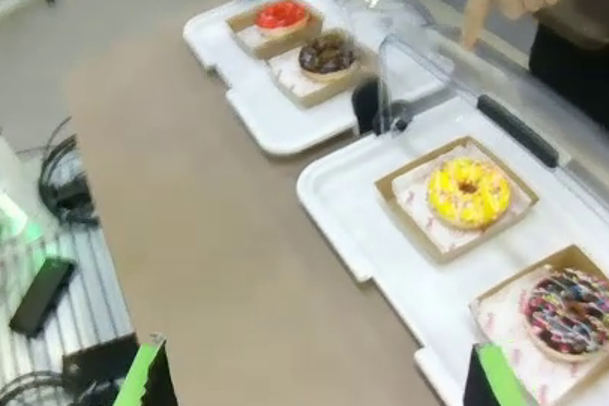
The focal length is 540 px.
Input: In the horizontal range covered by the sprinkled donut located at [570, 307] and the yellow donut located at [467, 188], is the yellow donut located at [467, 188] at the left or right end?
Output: left
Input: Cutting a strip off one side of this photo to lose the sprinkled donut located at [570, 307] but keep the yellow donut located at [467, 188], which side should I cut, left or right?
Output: right
